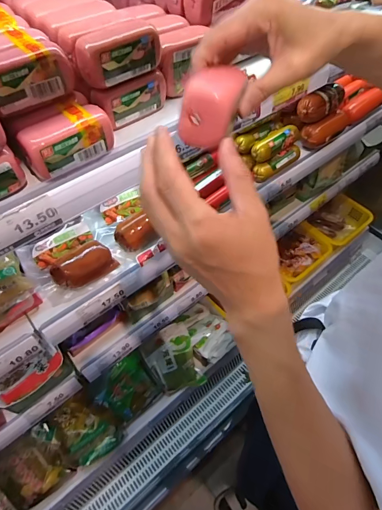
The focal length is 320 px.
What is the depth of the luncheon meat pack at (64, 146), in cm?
36.4
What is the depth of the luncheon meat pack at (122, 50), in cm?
38.2
